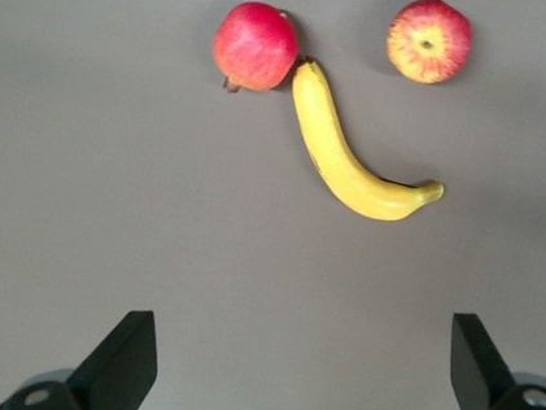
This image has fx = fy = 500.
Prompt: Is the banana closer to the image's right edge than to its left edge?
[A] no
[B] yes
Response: B

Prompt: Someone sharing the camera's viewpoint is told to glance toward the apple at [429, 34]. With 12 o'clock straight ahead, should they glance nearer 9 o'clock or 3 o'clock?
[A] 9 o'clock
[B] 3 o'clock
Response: B

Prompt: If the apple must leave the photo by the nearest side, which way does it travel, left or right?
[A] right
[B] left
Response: A

